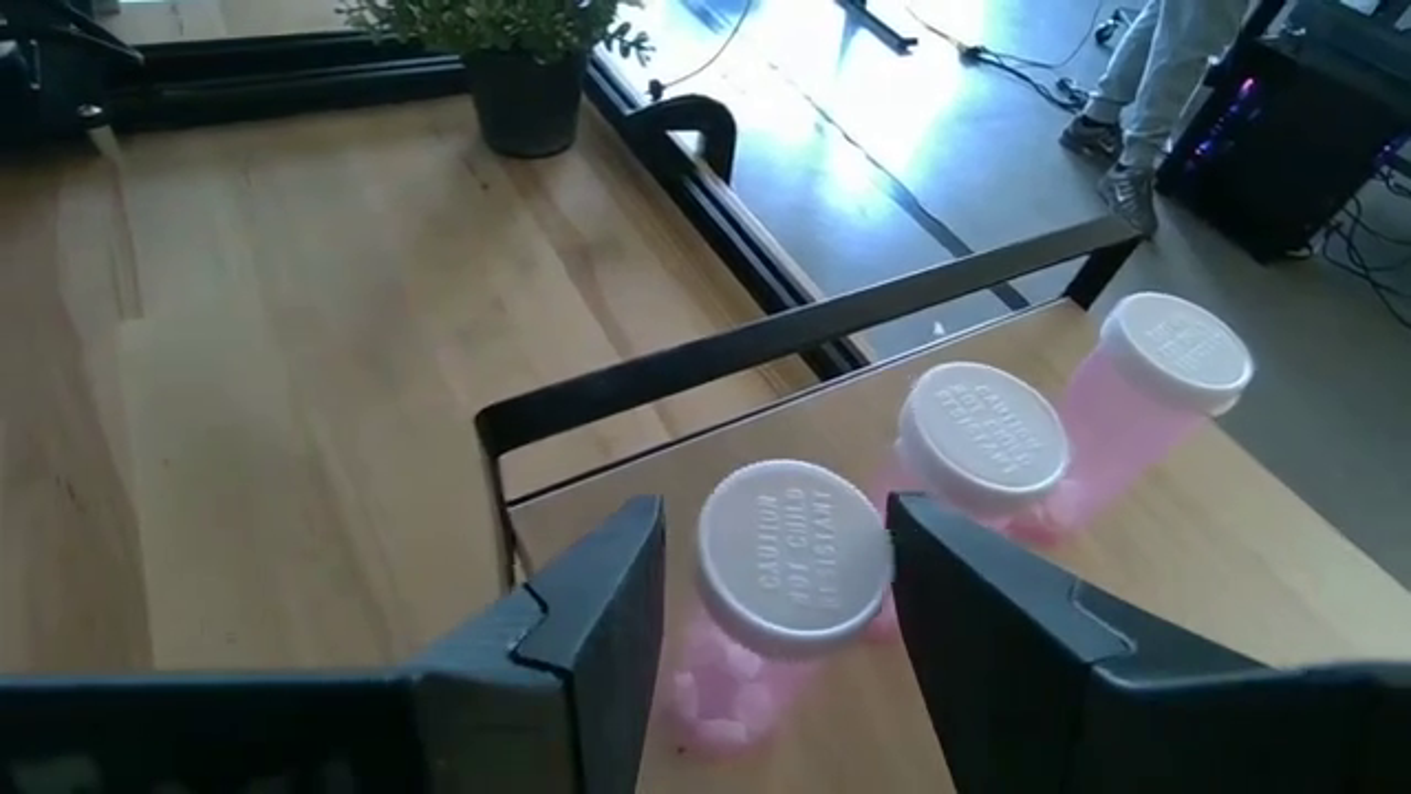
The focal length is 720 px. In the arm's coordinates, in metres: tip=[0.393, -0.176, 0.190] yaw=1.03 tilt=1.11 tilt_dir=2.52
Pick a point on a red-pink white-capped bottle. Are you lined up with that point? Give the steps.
Red-pink white-capped bottle: pixel (790, 537)
Spot straight below the gripper: (789, 519)
Offset right in the image: about -0.003 m
Offset up in the image: about -0.007 m
Image right, in the arm's axes = (cos(yaw), sin(yaw)) = (cos(1.03), sin(1.03)) = (0.515, 0.857)
Image up, in the arm's axes = (-sin(yaw), cos(yaw)) = (-0.857, 0.515)
Move = offset right * image right + offset up * image up = -0.003 * (0.515, 0.857) + (-0.007) * (-0.857, 0.515) = (0.004, -0.006) m
Goal = tip + move = (0.393, -0.176) + (0.004, -0.006) = (0.397, -0.182) m
Length of the move = sqrt(0.004^2 + (-0.006)^2) = 0.007 m
Lined up (within 0.02 m)? 0.007 < 0.02, so yes
